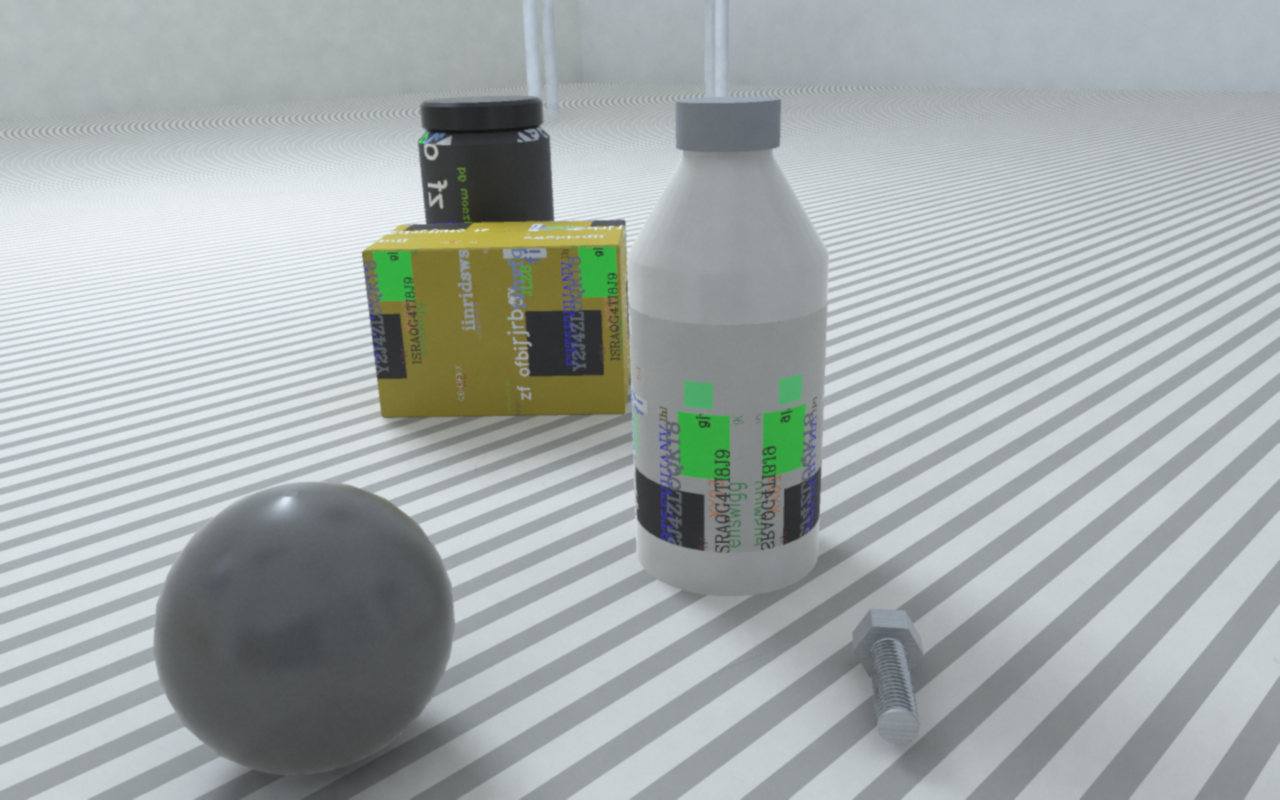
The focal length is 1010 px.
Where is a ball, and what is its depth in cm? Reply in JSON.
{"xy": [304, 628], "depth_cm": 20.5}
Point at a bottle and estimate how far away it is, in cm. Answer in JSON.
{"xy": [728, 361], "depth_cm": 28.2}
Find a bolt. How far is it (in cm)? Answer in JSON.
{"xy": [890, 669], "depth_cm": 24.9}
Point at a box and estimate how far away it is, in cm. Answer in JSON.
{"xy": [500, 318], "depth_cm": 44.4}
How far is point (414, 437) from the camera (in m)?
0.439
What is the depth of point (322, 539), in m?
0.214
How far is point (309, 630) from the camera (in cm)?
20.5
